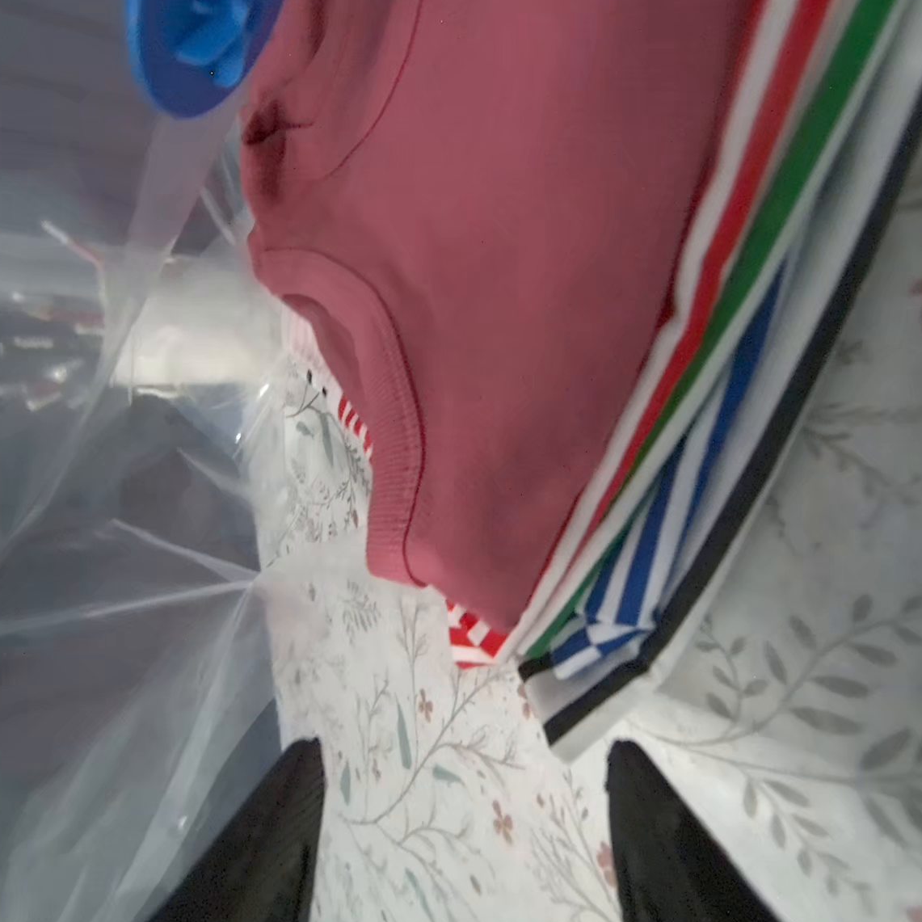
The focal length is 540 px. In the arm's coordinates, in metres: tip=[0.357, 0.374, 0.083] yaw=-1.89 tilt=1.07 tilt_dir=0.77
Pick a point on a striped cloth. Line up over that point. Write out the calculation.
Striped cloth: at (625, 598)
Going straight down, the gripper lands at: (709, 685)
Gap right in the picture: about -0.009 m
Gap up in the picture: about 0.020 m
Picture right, in the arm's axes = (cos(yaw), sin(yaw)) = (cos(-1.89), sin(-1.89)) = (-0.314, -0.949)
Picture up, in the arm's axes = (-sin(yaw), cos(yaw)) = (0.949, -0.314)
Move = gap right * picture right + gap up * picture up = -0.009 * (-0.314, -0.949) + 0.020 * (0.949, -0.314) = (0.022, 0.002) m
Target = tip + move = (0.357, 0.374) + (0.022, 0.002) = (0.379, 0.376) m
Length of the move = sqrt(0.022^2 + 0.002^2) = 0.022 m
Lined up before moving (within 0.02 m)? 0.022 >= 0.02, so no
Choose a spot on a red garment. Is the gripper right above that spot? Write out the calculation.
Red garment: at (479, 136)
Going straight down, the gripper lands at: (709, 685)
Gap right in the picture: about -0.043 m
Gap up in the picture: about 0.127 m
Picture right, in the arm's axes = (cos(yaw), sin(yaw)) = (cos(-1.89), sin(-1.89)) = (-0.314, -0.949)
Picture up, in the arm's axes = (-sin(yaw), cos(yaw)) = (0.949, -0.314)
Move = gap right * picture right + gap up * picture up = -0.043 * (-0.314, -0.949) + 0.127 * (0.949, -0.314) = (0.134, 0.001) m
Target = tip + move = (0.357, 0.374) + (0.134, 0.001) = (0.491, 0.375) m
Length of the move = sqrt(0.134^2 + 0.001^2) = 0.134 m
Lined up (within 0.02 m)? 0.134 >= 0.02, so no
